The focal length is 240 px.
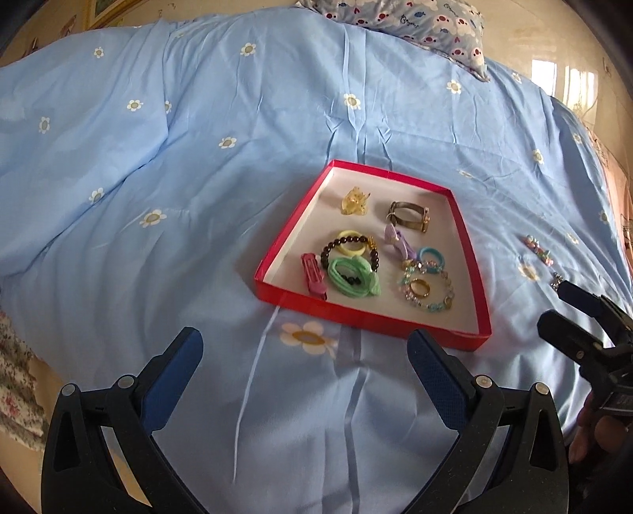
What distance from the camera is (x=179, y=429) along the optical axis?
116 millimetres

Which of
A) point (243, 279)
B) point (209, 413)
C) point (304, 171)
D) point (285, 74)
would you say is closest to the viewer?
point (209, 413)

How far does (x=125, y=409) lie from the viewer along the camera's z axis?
0.05 metres

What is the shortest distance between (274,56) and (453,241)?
0.61m

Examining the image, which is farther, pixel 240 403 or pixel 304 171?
pixel 304 171

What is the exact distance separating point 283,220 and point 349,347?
0.555 ft

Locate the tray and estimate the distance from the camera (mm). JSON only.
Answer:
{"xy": [276, 253], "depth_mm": 235}

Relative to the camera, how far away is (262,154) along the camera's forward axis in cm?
50.6

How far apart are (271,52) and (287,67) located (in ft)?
0.23

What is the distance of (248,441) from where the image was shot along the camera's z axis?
11.3 cm

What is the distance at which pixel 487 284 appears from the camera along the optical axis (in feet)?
0.72

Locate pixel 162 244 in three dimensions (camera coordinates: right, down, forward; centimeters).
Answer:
(-19.5, -2.1, 29.2)

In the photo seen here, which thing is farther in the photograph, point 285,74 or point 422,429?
point 285,74

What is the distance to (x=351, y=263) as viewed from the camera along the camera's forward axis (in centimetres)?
22.9

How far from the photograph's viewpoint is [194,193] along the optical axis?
1.278 feet

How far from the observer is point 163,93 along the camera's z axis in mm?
532

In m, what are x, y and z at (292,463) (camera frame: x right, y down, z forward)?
(-0.007, 0.119, 0.105)

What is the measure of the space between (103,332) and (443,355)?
0.31 m
